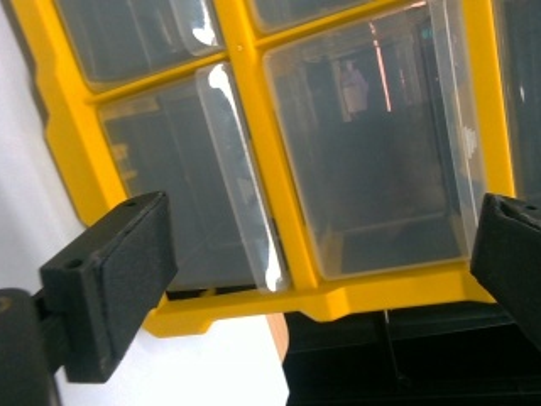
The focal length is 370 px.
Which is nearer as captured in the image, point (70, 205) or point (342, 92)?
point (342, 92)

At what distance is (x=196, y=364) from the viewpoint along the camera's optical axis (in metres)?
0.276

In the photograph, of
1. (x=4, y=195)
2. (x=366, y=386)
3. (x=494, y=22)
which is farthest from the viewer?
(x=366, y=386)

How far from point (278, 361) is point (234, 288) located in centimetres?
25.3

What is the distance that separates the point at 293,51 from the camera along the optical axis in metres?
0.159

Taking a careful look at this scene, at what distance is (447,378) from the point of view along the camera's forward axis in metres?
1.033

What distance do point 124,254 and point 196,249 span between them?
0.124m

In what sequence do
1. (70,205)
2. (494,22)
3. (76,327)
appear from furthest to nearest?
(70,205), (494,22), (76,327)

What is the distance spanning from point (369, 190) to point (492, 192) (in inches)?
2.03

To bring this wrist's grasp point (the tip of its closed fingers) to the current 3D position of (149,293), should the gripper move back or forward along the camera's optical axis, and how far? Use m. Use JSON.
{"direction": "back", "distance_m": 0.020}

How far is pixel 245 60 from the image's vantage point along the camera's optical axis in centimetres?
16.3

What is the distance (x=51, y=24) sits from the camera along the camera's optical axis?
0.597 feet

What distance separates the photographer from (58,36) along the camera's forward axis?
18.4 centimetres

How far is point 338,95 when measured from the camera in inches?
6.24

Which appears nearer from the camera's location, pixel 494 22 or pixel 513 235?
pixel 513 235

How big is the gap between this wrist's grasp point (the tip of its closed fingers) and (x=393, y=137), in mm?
69

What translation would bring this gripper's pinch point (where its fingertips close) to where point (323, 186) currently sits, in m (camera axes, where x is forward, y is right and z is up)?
(0.060, 0.009, 0.016)

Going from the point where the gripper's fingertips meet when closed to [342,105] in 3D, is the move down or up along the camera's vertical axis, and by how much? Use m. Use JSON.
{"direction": "up", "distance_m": 0.051}

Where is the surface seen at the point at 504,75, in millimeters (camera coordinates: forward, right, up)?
(146, 98, 53)

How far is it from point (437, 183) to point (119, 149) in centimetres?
15.9

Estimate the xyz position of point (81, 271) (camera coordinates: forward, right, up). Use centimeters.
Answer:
(6.6, -3.3, -1.2)

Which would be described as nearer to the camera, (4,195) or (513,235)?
(513,235)

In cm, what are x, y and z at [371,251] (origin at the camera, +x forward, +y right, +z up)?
(17.4, 4.9, -2.3)

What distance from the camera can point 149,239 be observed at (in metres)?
0.092

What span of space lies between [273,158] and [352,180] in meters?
0.038

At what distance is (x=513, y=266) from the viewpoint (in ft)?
0.271

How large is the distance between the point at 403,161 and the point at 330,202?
0.124 ft
